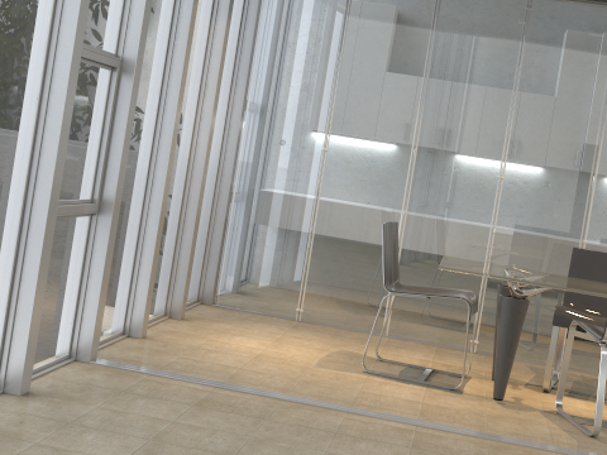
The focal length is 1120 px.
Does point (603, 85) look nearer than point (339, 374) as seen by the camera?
No

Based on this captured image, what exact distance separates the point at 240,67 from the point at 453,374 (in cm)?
290

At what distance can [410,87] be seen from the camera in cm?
840

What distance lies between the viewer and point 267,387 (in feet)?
19.9

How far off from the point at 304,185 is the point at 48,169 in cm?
370

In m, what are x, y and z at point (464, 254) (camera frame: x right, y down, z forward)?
(1.20, 0.20, 8.36)

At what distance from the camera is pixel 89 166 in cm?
576

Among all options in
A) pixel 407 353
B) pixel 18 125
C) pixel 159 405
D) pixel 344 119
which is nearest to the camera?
pixel 18 125

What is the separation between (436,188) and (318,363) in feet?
6.62

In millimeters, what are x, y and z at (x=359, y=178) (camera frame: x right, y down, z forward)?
(425, -369, 8465)

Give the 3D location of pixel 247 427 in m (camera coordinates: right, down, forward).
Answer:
(-0.26, 0.91, 5.14)

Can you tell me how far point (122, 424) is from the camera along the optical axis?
4870 mm

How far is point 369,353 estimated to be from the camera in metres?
7.65

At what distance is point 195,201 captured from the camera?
7.72 metres

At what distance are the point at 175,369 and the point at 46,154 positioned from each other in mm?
1646

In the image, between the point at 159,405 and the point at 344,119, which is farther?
the point at 344,119

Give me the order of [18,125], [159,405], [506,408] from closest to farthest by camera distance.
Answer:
1. [18,125]
2. [159,405]
3. [506,408]

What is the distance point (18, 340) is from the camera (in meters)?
5.05

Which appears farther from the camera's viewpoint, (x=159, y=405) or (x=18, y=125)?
(x=159, y=405)

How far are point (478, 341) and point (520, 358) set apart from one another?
0.33 m

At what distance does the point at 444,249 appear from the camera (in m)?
8.39

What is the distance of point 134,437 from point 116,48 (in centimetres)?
217

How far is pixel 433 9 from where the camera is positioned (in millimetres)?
8355
